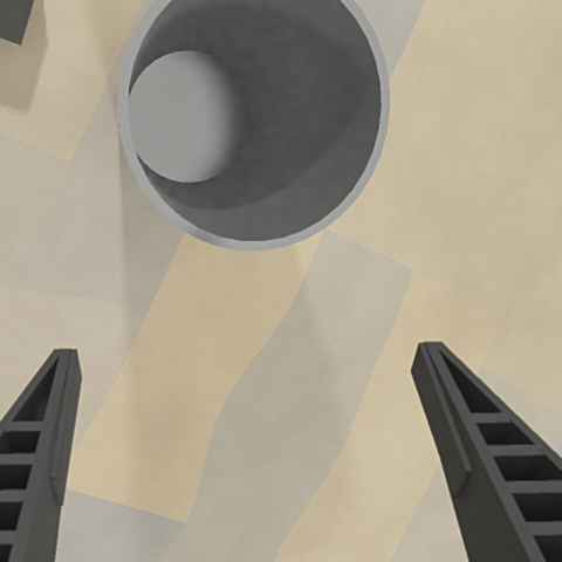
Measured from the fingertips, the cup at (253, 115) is 17.1cm away.
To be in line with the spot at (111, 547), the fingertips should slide 4.6cm to the left.
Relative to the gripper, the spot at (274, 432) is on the right.
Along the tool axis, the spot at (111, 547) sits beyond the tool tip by 6.6cm.
